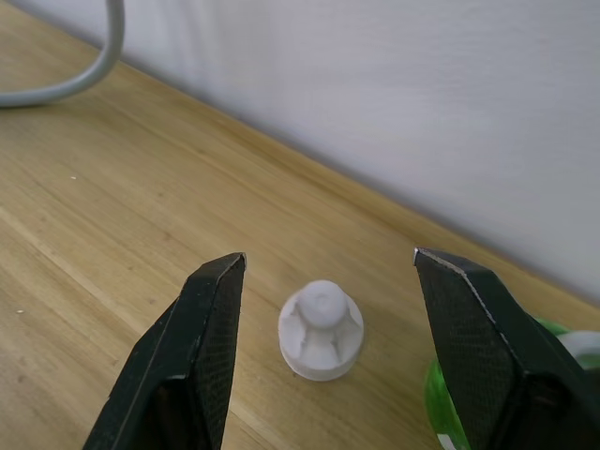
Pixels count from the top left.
### Would the point at column 582, row 305 be more than 6 inches from the camera in this shot?
a. No b. Yes
b

### In terms of depth, which comes first from the camera: the point at column 117, row 364 or the point at column 153, row 222?
a. the point at column 117, row 364 b. the point at column 153, row 222
a

### Find the depth of the point at column 31, row 354.
a. 11.9 inches b. 8.4 inches c. 5.9 inches
c

### Estimate depth: the small white cap at column 322, row 330.
a. 3.2 inches b. 1.1 inches c. 1.8 inches d. 5.5 inches
d

